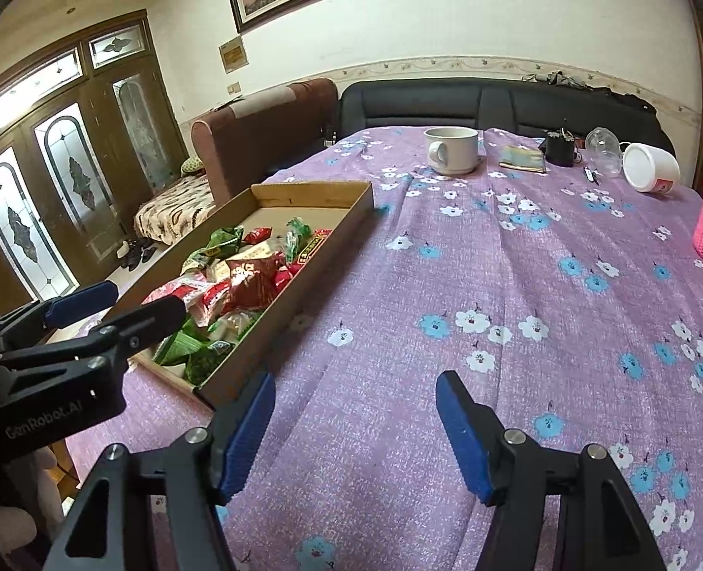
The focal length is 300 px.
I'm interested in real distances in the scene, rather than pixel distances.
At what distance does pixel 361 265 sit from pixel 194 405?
0.631 ft

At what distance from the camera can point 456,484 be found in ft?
0.420

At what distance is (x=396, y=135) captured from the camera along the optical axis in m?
0.642

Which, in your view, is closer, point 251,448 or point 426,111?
point 251,448

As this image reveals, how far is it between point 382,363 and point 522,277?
0.145 m

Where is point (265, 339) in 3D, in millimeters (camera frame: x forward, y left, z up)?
(211, 63, -39)

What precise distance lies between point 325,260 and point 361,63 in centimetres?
183.6

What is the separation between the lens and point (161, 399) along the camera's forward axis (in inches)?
7.89

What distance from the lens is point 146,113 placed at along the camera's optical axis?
2.201m

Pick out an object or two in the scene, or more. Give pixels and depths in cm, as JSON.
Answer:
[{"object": "tray", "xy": [303, 288], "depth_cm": 24.8}]

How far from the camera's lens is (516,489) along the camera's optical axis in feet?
0.167

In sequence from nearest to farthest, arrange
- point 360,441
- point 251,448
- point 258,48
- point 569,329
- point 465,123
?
point 251,448, point 360,441, point 569,329, point 465,123, point 258,48

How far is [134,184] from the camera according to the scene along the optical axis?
2.362 metres

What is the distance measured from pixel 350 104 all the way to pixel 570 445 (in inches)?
70.11

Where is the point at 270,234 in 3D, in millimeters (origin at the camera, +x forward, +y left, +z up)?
(347, 96, 61)

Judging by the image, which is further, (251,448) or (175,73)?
(175,73)

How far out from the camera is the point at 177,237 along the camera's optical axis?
1.877 metres

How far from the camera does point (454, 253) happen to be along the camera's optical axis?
0.911ft
